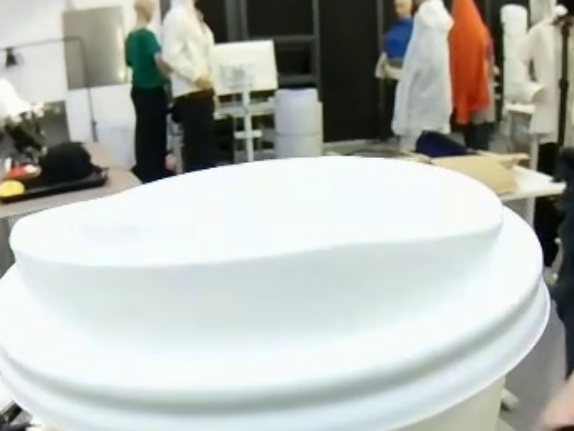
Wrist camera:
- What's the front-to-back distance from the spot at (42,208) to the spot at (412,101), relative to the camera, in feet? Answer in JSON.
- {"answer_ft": 5.9}
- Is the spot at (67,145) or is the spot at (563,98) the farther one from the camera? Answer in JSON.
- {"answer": "spot at (563,98)"}
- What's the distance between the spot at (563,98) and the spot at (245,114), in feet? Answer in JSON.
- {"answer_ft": 9.7}
